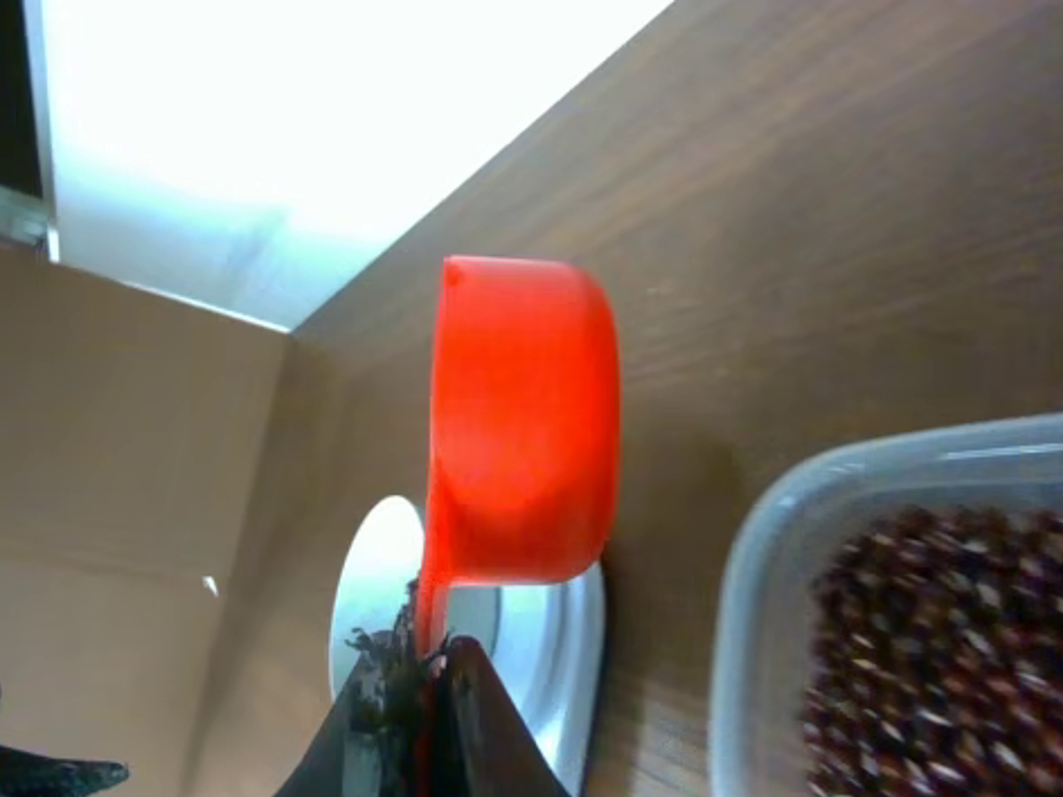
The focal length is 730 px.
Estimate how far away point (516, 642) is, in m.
0.336
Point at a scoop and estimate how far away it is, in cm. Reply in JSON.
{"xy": [525, 345], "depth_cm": 10.6}
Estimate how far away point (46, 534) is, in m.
1.021
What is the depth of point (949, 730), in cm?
16.5
